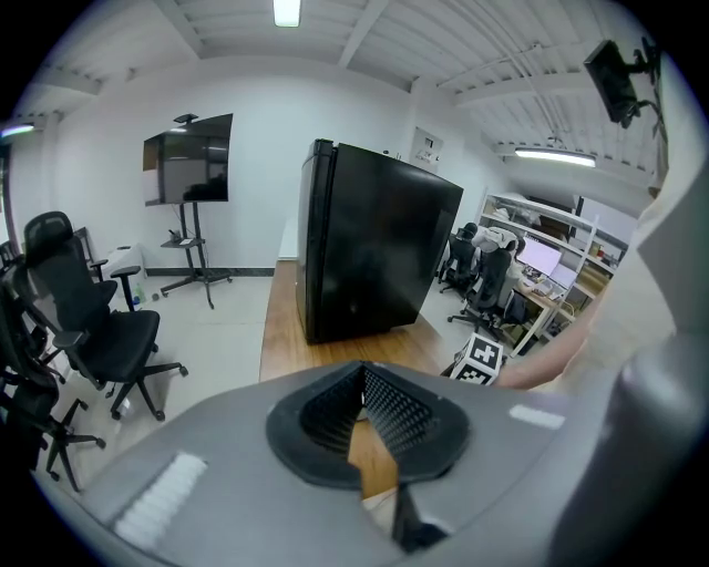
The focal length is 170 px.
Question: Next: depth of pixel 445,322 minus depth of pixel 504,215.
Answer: -0.41 m

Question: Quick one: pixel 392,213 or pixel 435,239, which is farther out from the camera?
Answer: Pixel 435,239

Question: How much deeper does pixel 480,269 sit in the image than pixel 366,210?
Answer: 1.34 m

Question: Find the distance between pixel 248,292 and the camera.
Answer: 1.69 m

